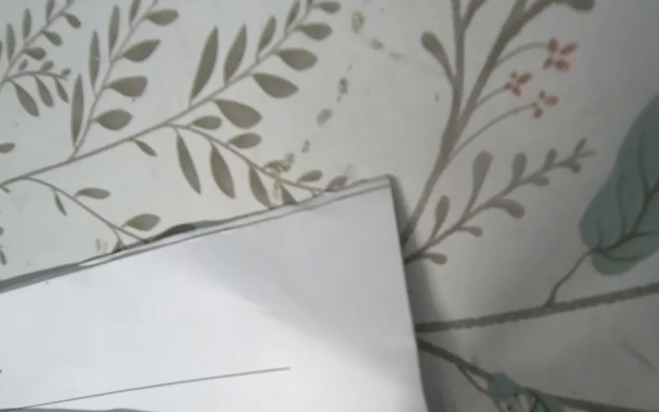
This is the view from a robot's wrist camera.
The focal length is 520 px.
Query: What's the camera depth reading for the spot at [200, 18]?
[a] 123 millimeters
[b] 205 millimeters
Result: a
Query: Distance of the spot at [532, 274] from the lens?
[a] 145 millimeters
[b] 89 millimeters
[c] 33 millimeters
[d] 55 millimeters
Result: b
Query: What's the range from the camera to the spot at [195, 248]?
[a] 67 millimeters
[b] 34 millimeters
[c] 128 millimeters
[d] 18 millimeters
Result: c
